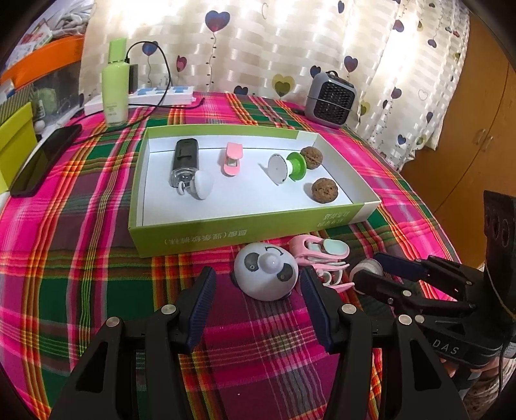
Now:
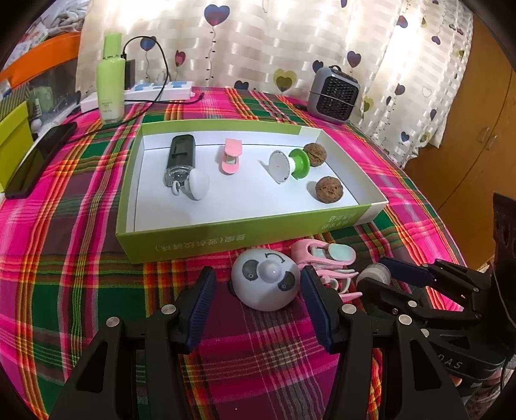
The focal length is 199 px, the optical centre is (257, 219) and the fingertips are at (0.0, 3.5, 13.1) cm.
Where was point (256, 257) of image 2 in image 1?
[256, 250]
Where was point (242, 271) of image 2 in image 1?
[244, 263]
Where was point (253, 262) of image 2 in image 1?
[254, 254]
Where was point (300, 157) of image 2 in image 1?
[297, 160]
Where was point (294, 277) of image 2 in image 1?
[292, 269]
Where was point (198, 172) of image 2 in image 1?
[203, 173]
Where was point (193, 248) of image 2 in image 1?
[199, 242]
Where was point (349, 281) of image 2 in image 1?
[341, 272]
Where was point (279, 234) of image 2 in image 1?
[278, 230]
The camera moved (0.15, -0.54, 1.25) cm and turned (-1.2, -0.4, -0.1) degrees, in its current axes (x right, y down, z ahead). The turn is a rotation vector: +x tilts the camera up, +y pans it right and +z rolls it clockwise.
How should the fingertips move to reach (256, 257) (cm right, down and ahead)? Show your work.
Match in image 1: (256, 250)
Lens distortion: small
With the camera's turn undone = (256, 250) rotated by (1.2, 0.4, 0.1) degrees = (257, 246)
Disparity in y = 246 - 257 = -11 px
Pixels from centre = 246 - 219 = 27 px
Depth = (focal length * move down - pixels from centre * move ahead) / disparity = (199 * (-0.54) - 27 * 1.25) / (-11) = (-107.46 - 33.75) / (-11) = -141.21 / (-11) = 12.8 cm
Right of the camera = (x - centre x) * depth / focal length = (256 - 257) * 12.8 / 199 = -0.1 cm
Down from the camera = (y - centre y) * depth / focal length = (257 - 219) * 12.8 / 199 = 2.4 cm
Offset = (right, down, depth) - fingertips = (-0.1, 2.4, 12.8) - (0.0, 3.5, 13.1) = (-0.1, -1.1, -0.3) cm
Would closing now pinch that exact spot? maybe
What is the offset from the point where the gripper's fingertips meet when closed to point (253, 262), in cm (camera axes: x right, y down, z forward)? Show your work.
Match in image 1: (254, 254)
Lens distortion: small
With the camera's turn undone = (254, 254) rotated by (1.2, 0.4, 0.1) degrees = (255, 250)
Disparity in y = 250 - 262 = -12 px
Pixels from centre = 250 - 219 = 31 px
Depth = (focal length * move down - pixels from centre * move ahead) / disparity = (199 * (-0.54) - 31 * 1.25) / (-12) = (-107.46 - 38.75) / (-12) = -146.21 / (-12) = 12.2 cm
Right of the camera = (x - centre x) * depth / focal length = (253 - 257) * 12.2 / 199 = -0.2 cm
Down from the camera = (y - centre y) * depth / focal length = (262 - 219) * 12.2 / 199 = 2.6 cm
Offset = (right, down, depth) - fingertips = (-0.2, 2.6, 12.2) - (0.0, 3.5, 13.1) = (-0.2, -0.9, -0.9) cm
Would closing now pinch that exact spot? maybe
